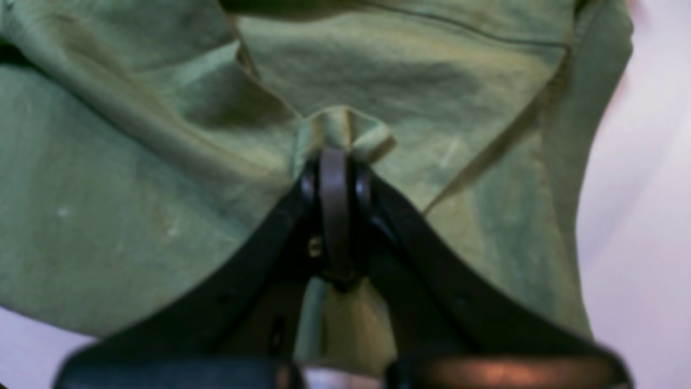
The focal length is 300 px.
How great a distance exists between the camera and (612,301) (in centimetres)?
11.2

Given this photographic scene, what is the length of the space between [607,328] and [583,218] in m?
0.043

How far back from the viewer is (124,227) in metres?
0.100

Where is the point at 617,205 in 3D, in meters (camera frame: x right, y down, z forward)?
(0.105, 0.004, 0.113)

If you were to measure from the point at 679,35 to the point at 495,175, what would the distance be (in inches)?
3.87

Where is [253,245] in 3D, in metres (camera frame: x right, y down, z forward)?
(-0.021, 0.012, 0.069)

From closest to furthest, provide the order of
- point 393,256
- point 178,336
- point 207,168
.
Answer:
1. point 178,336
2. point 393,256
3. point 207,168

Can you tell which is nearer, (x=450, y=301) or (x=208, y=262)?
(x=450, y=301)

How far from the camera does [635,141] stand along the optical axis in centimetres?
11.4

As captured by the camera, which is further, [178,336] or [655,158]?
[655,158]

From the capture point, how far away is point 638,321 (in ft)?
0.368

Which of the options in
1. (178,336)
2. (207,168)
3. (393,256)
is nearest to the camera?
(178,336)

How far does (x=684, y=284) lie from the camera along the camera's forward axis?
11.4 cm

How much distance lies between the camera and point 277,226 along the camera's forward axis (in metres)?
0.074

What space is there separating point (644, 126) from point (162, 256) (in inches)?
7.36

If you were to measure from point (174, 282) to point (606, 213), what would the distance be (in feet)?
0.526

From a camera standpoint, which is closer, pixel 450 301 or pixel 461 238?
pixel 450 301

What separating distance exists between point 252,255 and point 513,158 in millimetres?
98

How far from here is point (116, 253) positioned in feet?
0.327

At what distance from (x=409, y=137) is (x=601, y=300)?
9.6cm

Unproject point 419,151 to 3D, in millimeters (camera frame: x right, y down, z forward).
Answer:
(27, -16, 109)

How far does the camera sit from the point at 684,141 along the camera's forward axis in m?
0.115

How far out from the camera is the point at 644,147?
11.5 centimetres
